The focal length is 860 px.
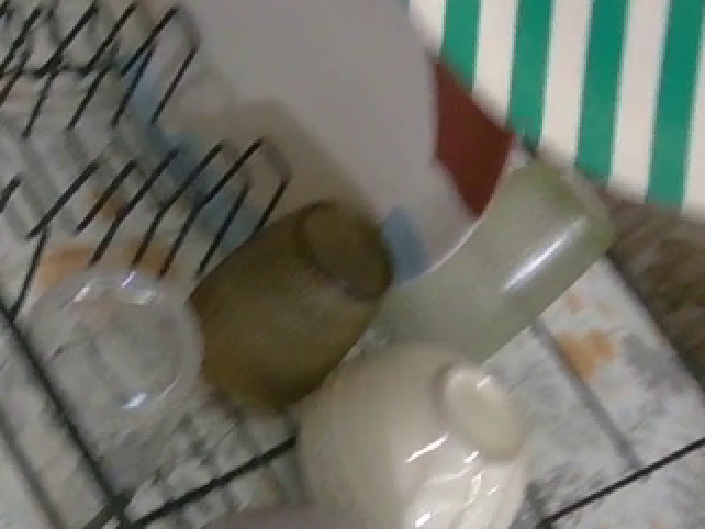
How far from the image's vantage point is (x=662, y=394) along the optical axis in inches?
26.20

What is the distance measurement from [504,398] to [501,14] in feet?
0.653

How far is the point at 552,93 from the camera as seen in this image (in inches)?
9.52

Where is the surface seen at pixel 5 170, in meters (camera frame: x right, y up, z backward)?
(-0.168, 0.046, -0.413)

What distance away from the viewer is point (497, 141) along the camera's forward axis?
12.89 inches

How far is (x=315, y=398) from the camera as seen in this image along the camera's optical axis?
1.281 feet

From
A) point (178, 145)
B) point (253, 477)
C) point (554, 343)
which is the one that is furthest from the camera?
point (554, 343)

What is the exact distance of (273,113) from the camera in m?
0.403

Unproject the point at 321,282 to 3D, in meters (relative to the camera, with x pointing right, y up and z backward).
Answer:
(-0.012, -0.007, -0.340)

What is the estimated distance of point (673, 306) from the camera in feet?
2.520

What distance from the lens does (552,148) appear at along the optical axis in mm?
244

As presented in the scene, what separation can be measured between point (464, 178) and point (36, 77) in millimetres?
246

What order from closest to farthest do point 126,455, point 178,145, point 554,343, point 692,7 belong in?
point 692,7 < point 126,455 < point 178,145 < point 554,343

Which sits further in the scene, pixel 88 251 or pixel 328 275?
pixel 88 251

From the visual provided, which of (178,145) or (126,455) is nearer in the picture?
(126,455)

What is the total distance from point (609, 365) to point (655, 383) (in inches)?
2.17

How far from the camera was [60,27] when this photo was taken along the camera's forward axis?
49.6 cm

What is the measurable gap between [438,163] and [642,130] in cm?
12.3

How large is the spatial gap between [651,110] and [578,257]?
20.0cm

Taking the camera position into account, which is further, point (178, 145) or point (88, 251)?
point (178, 145)

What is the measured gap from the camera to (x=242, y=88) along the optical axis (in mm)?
410

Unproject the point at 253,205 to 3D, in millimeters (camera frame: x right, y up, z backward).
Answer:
(-49, 29, -429)

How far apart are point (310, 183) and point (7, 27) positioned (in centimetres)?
20.6
